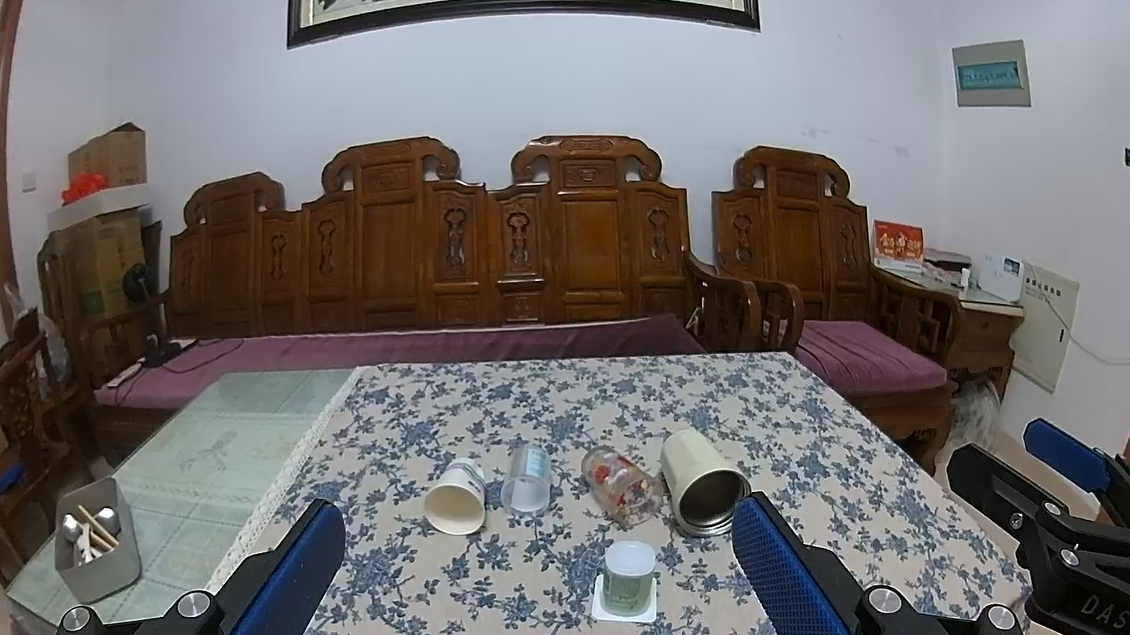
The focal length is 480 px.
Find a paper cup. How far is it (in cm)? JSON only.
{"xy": [456, 496], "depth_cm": 53.0}
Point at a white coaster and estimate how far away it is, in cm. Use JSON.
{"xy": [626, 619], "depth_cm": 41.4}
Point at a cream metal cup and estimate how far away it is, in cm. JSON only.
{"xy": [700, 481], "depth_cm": 53.1}
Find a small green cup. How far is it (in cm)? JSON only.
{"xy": [628, 570], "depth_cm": 40.4}
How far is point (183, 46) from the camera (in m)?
1.351
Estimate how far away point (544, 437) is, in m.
0.739
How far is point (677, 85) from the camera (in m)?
1.498
